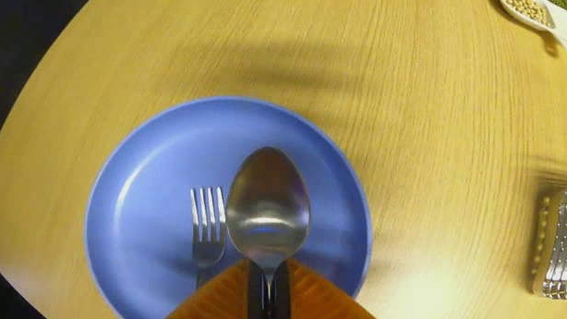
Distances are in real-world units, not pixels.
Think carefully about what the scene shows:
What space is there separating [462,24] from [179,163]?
30.3 centimetres

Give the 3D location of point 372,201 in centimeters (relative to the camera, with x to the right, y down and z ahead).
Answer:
(6.1, 3.3, 19.9)

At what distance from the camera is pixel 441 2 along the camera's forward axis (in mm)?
247

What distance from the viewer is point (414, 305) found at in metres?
0.170

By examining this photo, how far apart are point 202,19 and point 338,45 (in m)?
0.156

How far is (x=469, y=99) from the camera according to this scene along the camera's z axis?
210mm

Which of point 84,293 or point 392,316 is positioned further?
point 84,293

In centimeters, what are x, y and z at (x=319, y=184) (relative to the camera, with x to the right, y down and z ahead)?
(2.4, 1.9, 20.0)

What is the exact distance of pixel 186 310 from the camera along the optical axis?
0.302 ft

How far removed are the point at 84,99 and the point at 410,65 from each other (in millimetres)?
338

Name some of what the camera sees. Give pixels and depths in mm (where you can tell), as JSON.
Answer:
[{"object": "metal spoon", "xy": [268, 207]}, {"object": "round wooden table", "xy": [413, 78], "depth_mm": 224}, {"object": "blue plate", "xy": [154, 170], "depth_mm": 224}, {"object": "metal fork", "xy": [208, 230], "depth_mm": 202}]

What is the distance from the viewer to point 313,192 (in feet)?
0.654

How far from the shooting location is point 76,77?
0.301m

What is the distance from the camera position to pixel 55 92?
0.301 m

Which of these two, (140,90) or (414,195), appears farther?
(140,90)

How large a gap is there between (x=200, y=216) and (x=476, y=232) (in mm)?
197

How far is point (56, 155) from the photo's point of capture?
0.264m

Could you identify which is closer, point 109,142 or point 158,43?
point 109,142
